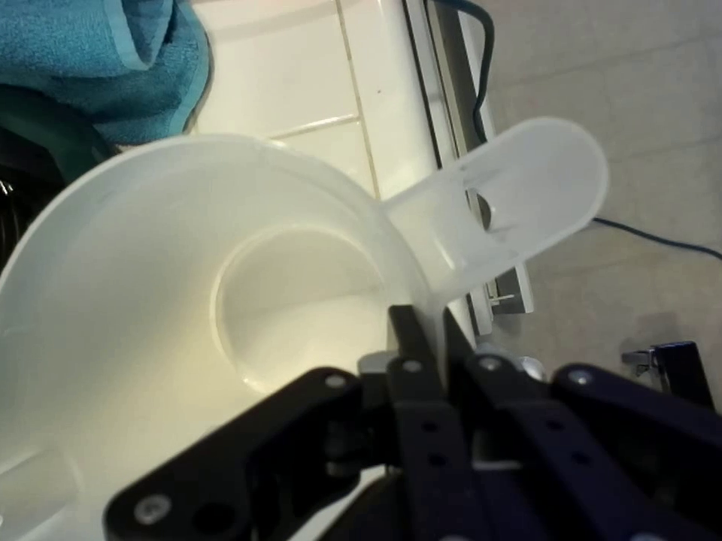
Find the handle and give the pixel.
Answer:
[537, 180]

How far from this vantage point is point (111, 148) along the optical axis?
0.33 m

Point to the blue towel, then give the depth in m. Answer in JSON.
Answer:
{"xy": [64, 68], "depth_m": 0.298}

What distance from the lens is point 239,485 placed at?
0.291 ft

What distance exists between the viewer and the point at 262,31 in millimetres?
372

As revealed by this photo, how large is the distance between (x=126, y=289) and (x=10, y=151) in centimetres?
11.0

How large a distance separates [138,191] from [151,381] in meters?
0.08

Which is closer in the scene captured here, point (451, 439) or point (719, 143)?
point (451, 439)

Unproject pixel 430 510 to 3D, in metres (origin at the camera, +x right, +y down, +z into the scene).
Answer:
(0.009, 0.033, 0.076)

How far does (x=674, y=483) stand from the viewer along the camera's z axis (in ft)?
0.35

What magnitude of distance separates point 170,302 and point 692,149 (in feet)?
4.42

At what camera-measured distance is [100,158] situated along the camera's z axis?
312 millimetres

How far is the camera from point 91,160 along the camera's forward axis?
1.002ft

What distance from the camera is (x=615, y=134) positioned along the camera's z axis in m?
1.28

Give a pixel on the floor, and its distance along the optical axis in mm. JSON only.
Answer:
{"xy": [665, 151], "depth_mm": 1267}

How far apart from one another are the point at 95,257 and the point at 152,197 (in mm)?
30

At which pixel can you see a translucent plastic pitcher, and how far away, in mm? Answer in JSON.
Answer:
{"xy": [153, 300], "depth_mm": 210}

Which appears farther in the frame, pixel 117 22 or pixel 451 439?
pixel 117 22

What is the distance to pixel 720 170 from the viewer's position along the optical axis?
1.25m

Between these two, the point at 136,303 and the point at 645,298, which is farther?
the point at 645,298

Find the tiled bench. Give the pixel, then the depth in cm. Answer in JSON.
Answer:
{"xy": [289, 68], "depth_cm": 36.7}

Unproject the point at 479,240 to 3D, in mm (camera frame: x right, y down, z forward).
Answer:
(35, -9, 168)
